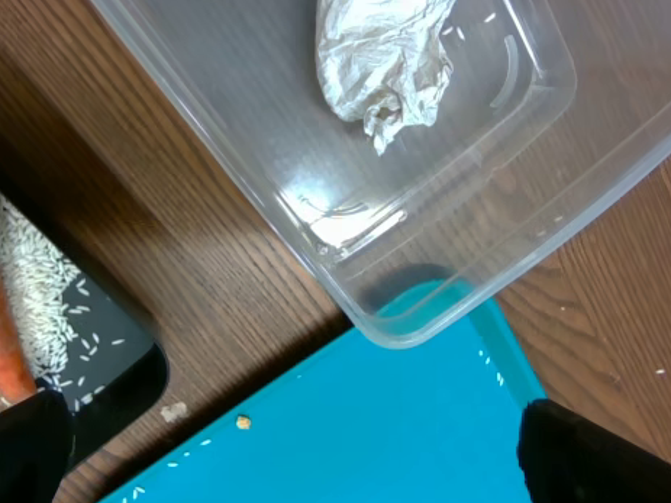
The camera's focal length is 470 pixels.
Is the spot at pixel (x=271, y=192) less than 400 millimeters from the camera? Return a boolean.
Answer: true
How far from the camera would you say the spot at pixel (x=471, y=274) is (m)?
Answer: 0.189 meters, roughly.
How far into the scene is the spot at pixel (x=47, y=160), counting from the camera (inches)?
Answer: It's roughly 8.7 inches from the lens.
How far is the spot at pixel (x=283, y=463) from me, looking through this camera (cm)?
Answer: Roughly 29.7 centimeters from the viewpoint.
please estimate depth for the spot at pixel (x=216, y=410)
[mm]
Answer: The spot at pixel (x=216, y=410) sits about 280 millimeters away.
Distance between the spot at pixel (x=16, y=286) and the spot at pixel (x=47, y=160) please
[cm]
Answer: Best guess: 6.5 centimeters.
